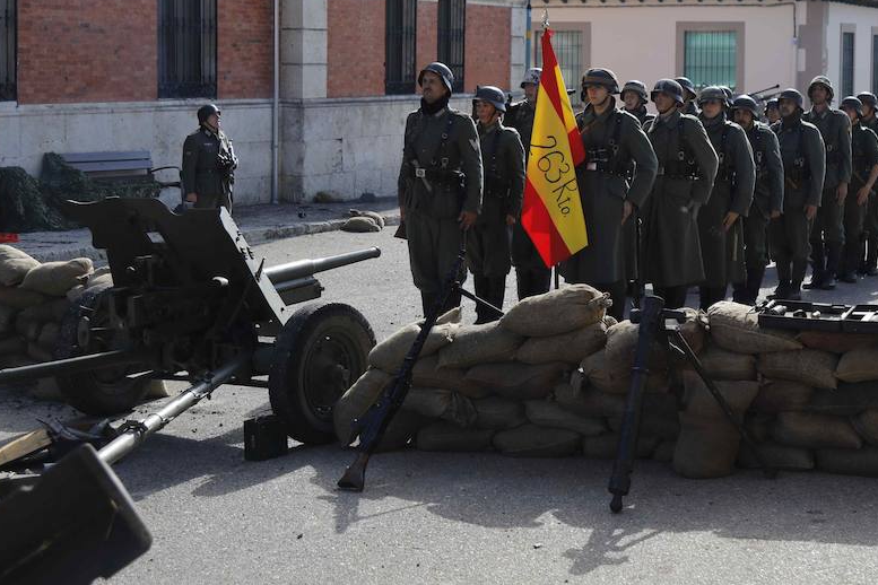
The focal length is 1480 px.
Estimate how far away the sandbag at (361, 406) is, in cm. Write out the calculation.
Endpoints: (381, 370), (337, 438)
Real size ~ 39.8 cm
Size in the image = sqrt((381 - 337)**2 + (438 - 370)**2) = 81 px
Distance from the camera = focal length * real size / size in the image = 1480 * 39.8 / 81 = 727.2 cm
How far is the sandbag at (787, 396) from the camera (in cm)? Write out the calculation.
Endpoints: (755, 397), (815, 394)
Real size ~ 28.0 cm
Size in the image = sqrt((815 - 755)**2 + (397 - 394)**2) = 60 px
Distance from the camera = focal length * real size / size in the image = 1480 * 28.0 / 60 = 690.7 cm
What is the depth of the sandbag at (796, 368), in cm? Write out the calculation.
Endpoints: (757, 358), (835, 372)
Real size ~ 36.7 cm
Size in the image = sqrt((835 - 757)**2 + (372 - 358)**2) = 79 px
Distance from the camera = focal length * real size / size in the image = 1480 * 36.7 / 79 = 687.5 cm
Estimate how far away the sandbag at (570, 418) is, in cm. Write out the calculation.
Endpoints: (524, 409), (606, 426)
Real size ~ 40.3 cm
Size in the image = sqrt((606 - 524)**2 + (426 - 409)**2) = 84 px
Distance from the camera = focal length * real size / size in the image = 1480 * 40.3 / 84 = 710.0 cm
